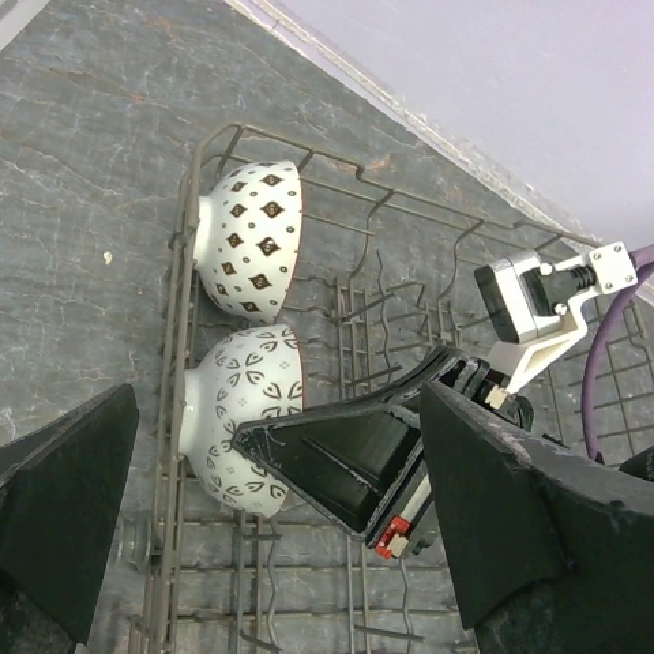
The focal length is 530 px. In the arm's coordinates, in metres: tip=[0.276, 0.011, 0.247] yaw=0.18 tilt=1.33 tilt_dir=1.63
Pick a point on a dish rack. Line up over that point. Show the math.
Dish rack: pixel (240, 582)
Going straight down, the gripper lands at: (120, 490)
Error right in the image: about 0.083 m
Error up in the image: about -0.056 m
Image right, in the arm's axes = (cos(yaw), sin(yaw)) = (cos(0.18), sin(0.18)) = (0.984, 0.179)
Image up, in the arm's axes = (-sin(yaw), cos(yaw)) = (-0.179, 0.984)
Move = error right * image right + error up * image up = 0.083 * (0.984, 0.179) + (-0.056) * (-0.179, 0.984) = (0.092, -0.040) m
Goal = tip + move = (0.276, 0.011) + (0.092, -0.040) = (0.368, -0.029) m
Length of the move = sqrt(0.092^2 + (-0.040)^2) = 0.100 m
Lined up to begin with (within 0.02 m)? 0.100 >= 0.02, so no
